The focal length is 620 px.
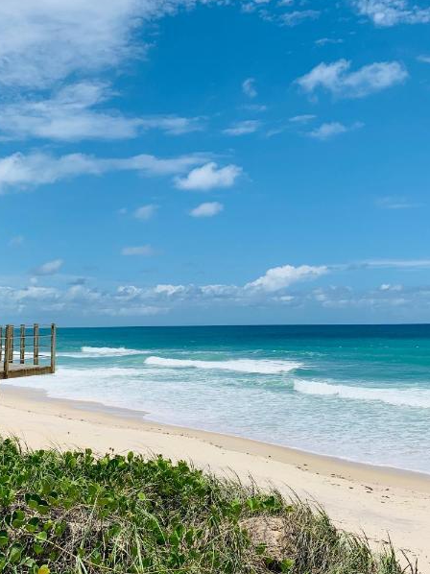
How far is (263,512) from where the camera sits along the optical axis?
555 centimetres

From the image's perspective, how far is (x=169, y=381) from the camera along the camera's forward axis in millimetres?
33825

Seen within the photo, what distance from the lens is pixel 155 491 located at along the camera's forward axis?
5421 millimetres

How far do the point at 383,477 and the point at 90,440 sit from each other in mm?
7075

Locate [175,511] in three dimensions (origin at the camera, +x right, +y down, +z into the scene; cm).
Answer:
(-33, 189, 518)

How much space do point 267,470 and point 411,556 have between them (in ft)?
17.9

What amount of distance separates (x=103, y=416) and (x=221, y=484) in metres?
15.9

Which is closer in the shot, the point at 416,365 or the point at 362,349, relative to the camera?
the point at 416,365

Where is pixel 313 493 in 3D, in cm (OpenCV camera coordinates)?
(181, 383, 1144)

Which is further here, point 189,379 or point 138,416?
point 189,379

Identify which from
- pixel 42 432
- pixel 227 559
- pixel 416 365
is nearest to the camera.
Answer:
pixel 227 559

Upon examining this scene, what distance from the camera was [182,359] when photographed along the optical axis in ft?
179

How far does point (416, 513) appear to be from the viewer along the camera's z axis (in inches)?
423

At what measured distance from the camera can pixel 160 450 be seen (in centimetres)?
1496

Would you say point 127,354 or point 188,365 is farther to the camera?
point 127,354

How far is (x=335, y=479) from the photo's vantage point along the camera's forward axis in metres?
13.3

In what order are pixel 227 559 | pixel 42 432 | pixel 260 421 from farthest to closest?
pixel 260 421
pixel 42 432
pixel 227 559

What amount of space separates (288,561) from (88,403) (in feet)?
70.8

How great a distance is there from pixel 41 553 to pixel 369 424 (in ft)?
57.1

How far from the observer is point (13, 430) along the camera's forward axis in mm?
15322

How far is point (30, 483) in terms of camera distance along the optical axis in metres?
4.91

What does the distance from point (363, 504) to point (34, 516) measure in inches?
317

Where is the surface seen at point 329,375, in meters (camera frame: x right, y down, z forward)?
(7.01, 5.49, 37.97)
